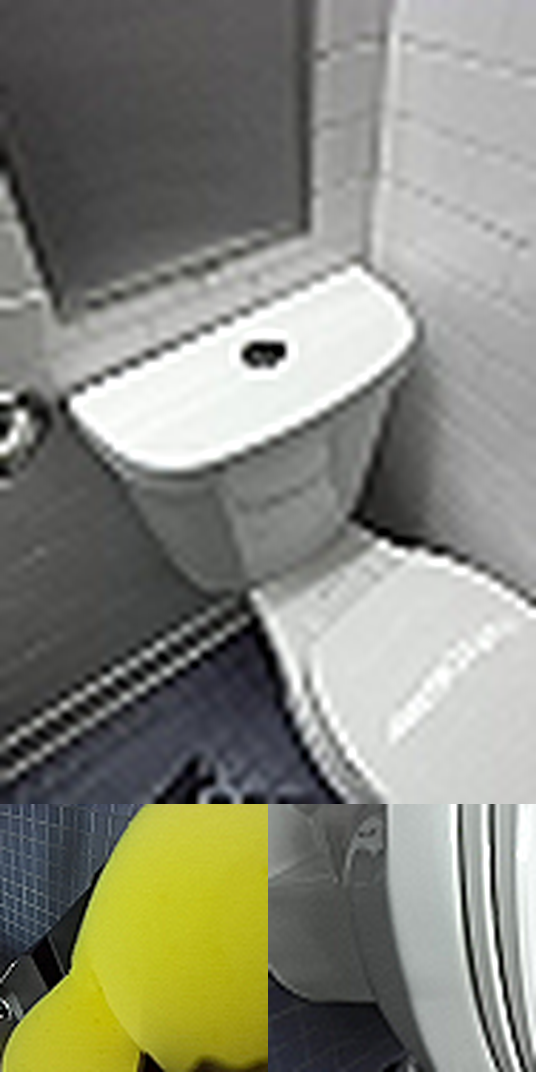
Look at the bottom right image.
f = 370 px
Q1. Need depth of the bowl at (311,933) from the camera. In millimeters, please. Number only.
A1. 500

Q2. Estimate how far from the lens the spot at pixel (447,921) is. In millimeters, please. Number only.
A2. 238

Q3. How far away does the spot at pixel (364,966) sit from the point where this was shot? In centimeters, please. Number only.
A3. 33.6

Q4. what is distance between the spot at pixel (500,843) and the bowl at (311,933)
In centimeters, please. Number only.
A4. 33.9

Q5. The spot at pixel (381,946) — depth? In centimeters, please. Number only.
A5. 28.4

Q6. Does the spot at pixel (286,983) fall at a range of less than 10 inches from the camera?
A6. no

